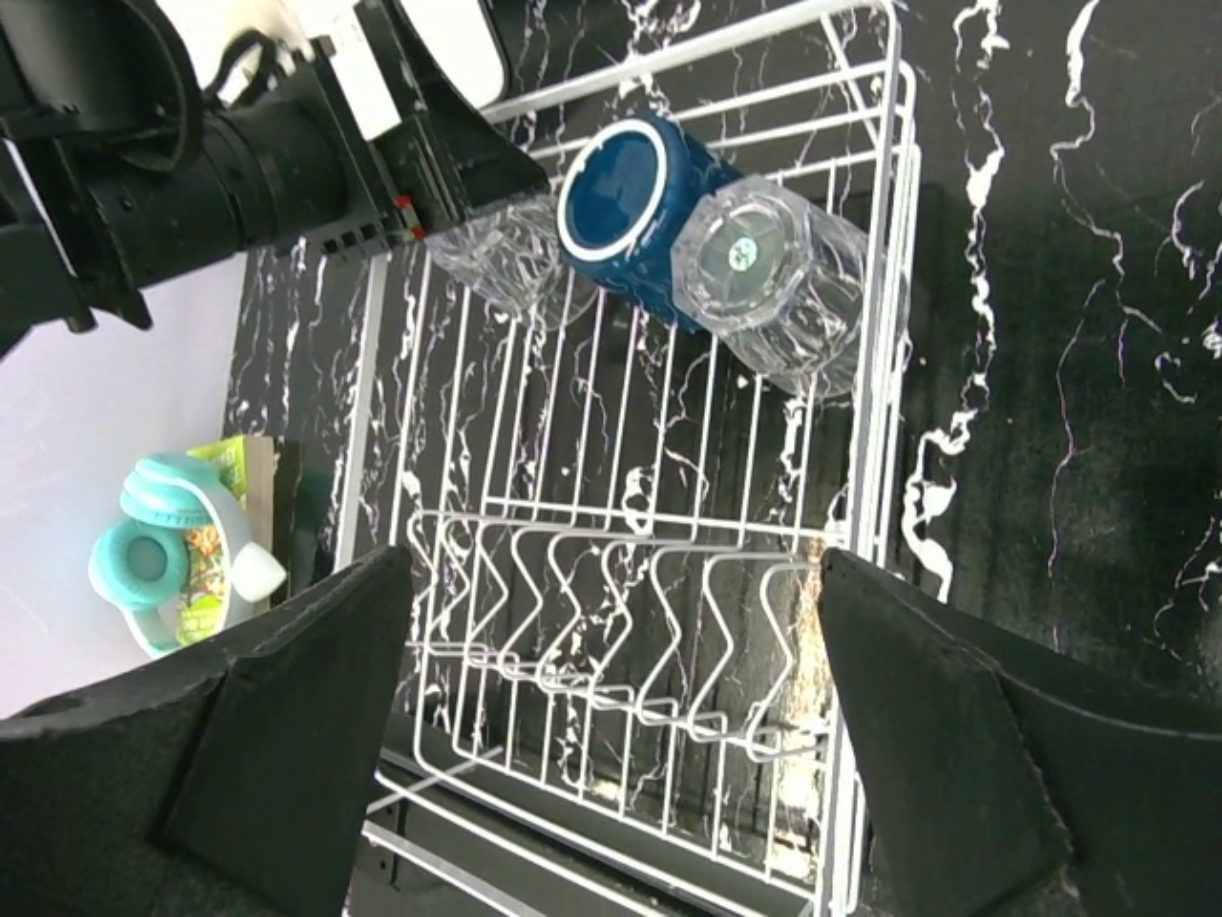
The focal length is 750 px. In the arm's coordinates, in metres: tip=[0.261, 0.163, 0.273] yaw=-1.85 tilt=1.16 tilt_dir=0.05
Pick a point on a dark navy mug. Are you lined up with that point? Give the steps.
Dark navy mug: pixel (638, 180)
Going straight down, the gripper lands at: (943, 585)
Offset right in the image ≈ -0.094 m
Offset up in the image ≈ 0.189 m
Image right, in the arm's axes = (cos(yaw), sin(yaw)) = (cos(-1.85), sin(-1.85)) = (-0.276, -0.961)
Image up, in the arm's axes = (-sin(yaw), cos(yaw)) = (0.961, -0.276)
Move = offset right · image right + offset up · image up = -0.094 · (-0.276, -0.961) + 0.189 · (0.961, -0.276) = (0.208, 0.038) m
New position = tip + move = (0.261, 0.163) + (0.208, 0.038) = (0.469, 0.201) m
Length of the move = √(0.208² + 0.038²) = 0.211 m
Lined up (within 0.02 m)? 0.211 ≥ 0.02, so no
